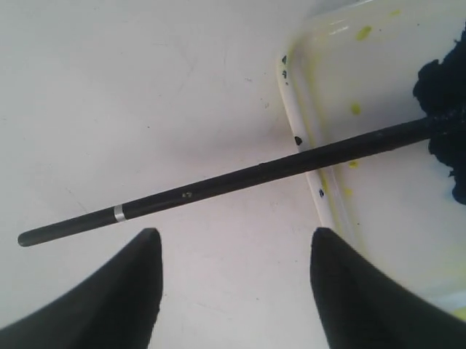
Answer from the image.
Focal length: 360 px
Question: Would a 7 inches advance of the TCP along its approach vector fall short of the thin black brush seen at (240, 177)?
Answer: no

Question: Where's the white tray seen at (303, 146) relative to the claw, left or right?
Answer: right

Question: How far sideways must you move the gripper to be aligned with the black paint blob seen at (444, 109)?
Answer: right by 5.0 inches

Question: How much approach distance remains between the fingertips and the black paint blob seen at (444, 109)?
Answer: 4.5 inches

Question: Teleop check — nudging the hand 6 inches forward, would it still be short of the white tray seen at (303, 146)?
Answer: no

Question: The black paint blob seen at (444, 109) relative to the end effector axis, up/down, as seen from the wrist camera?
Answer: up by 0.9 inches

